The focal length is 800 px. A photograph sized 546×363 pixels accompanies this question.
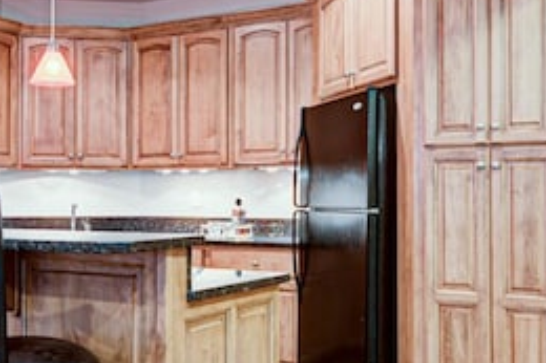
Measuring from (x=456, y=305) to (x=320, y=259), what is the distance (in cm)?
85

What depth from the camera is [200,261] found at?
5185 millimetres

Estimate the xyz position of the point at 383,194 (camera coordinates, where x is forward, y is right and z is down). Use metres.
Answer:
(3.80, 0.50, 0.06)

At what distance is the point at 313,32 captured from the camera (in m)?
4.82

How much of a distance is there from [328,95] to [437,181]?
41.5 inches

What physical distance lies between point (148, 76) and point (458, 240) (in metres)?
3.02

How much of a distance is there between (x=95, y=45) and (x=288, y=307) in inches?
97.0

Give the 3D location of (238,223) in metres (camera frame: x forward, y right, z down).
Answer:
(5.77, -0.26, 0.30)

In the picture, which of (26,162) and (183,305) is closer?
(183,305)

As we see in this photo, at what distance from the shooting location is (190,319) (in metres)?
2.27

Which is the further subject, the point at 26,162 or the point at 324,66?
the point at 26,162

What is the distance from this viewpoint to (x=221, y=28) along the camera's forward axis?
5.62 metres

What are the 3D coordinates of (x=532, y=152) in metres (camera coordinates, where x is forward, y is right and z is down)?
(3.51, 1.07, -0.12)

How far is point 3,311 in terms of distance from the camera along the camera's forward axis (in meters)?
1.84

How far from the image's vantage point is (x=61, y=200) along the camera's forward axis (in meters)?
6.27

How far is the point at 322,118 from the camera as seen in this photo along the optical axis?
4.34 meters

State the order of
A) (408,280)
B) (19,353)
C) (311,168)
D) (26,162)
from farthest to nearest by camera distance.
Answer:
(26,162) > (311,168) > (408,280) > (19,353)

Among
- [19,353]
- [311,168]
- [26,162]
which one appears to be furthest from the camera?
[26,162]

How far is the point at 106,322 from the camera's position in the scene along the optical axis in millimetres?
2258

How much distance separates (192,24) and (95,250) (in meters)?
3.89

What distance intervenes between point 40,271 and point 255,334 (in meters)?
0.73

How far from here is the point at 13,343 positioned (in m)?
2.08

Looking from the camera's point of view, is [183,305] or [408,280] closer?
[183,305]
